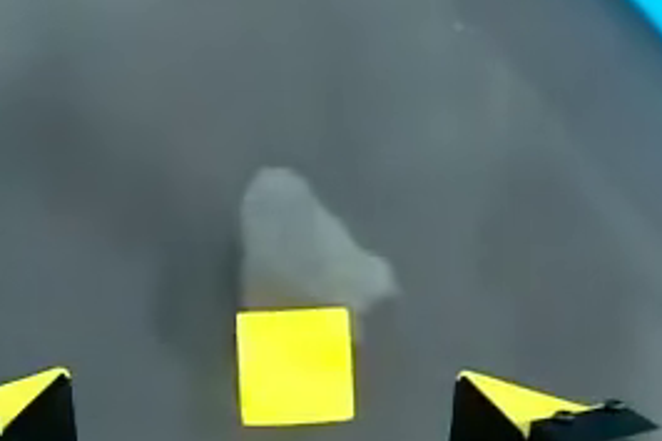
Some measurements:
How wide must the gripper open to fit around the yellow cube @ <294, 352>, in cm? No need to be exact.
approximately 3 centimeters

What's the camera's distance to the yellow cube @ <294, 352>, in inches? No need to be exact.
approximately 5 inches

